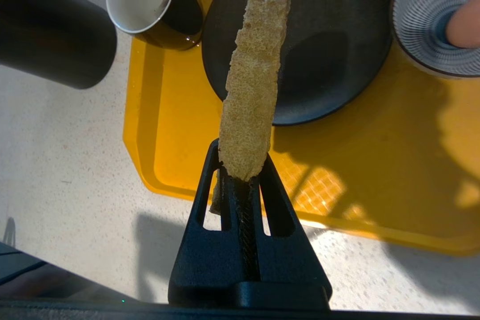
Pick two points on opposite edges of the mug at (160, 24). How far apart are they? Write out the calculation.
Actual size ≈ 10.0 cm
Edge pixels: (115, 24), (202, 24)
Apparent size = 202 - 115 = 87 px
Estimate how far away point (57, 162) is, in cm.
48.3
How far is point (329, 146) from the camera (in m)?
0.31
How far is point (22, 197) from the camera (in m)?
0.52
